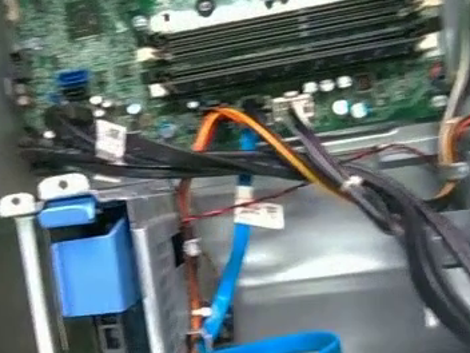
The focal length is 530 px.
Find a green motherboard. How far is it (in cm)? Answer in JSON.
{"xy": [239, 3], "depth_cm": 29.7}
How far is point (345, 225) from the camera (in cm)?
31.9
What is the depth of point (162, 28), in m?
0.30
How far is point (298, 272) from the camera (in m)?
0.33
